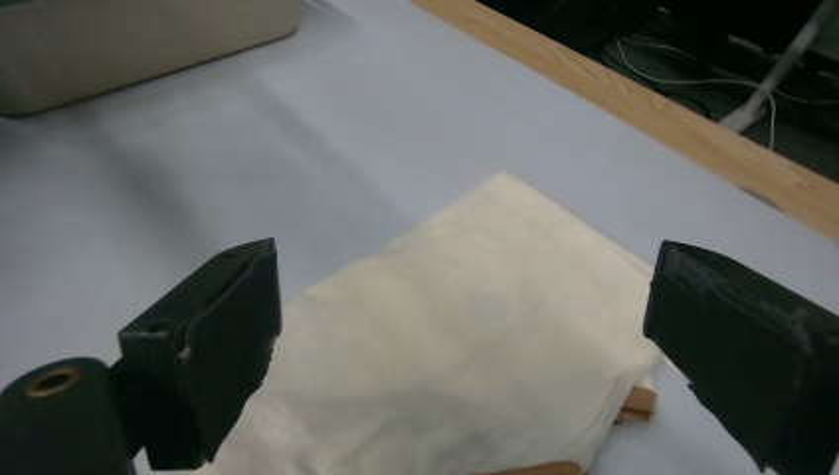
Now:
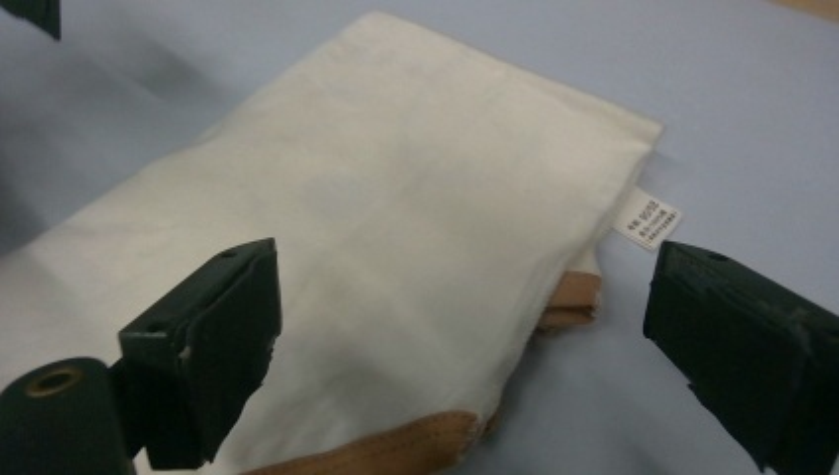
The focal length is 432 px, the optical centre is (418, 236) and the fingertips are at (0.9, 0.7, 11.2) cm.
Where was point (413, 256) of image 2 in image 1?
[537, 357]
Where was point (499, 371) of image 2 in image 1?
[595, 441]
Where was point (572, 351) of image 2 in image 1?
[635, 439]
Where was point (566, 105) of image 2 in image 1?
[637, 271]
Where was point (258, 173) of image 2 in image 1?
[431, 280]
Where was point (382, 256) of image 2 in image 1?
[517, 354]
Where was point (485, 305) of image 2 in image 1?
[585, 398]
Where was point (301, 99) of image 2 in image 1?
[458, 231]
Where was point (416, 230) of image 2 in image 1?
[538, 340]
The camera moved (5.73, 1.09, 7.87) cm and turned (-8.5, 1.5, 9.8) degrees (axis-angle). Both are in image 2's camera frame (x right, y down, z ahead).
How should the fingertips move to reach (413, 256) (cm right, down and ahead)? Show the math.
Match in image 1: (537, 357)
Lens distortion: small
Without the rotation = (537, 357) rotated by (8.5, -1.5, -9.8) degrees = (535, 270)
Shift in x = 535 - 413 = 122 px
Pixels from centre = 535 - 418 = 117 px
Depth = (focal length * move right - pixels from centre * move ahead) / shift = (432 * 5.73 - 117 * 7.87) / 122 = (2475.36 - 920.79) / 122 = 1554.57 / 122 = 12.7 cm
Right of the camera = (x - centre x) * depth / focal length = (413 - 418) * 12.7 / 432 = -0.1 cm
Down from the camera = (y - centre y) * depth / focal length = (256 - 236) * 12.7 / 432 = 0.6 cm
Offset = (right, down, depth) - fingertips = (-0.1, 0.6, 12.7) - (0.9, 0.7, 11.2) = (-1.0, -0.1, 1.5) cm
Between the fingers? no
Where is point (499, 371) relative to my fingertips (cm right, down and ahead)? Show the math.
Match in image 1: (595, 441)
Lens distortion: small
Without the rotation = (595, 441) rotated by (8.5, -1.5, -9.8) degrees = (598, 336)
Shift in x = 598 - 499 = 99 px
Pixels from centre = 598 - 418 = 180 px
Depth = (focal length * move right - pixels from centre * move ahead) / shift = (432 * 5.73 - 180 * 7.87) / 99 = (2475.36 - 1416.6) / 99 = 1058.76 / 99 = 10.7 cm
Right of the camera = (x - centre x) * depth / focal length = (499 - 418) * 10.7 / 432 = 2.0 cm
Down from the camera = (y - centre y) * depth / focal length = (371 - 236) * 10.7 / 432 = 3.3 cm
Offset = (right, down, depth) - fingertips = (2.0, 3.3, 10.7) - (0.9, 0.7, 11.2) = (1.1, 2.6, -0.5) cm
Between the fingers? no
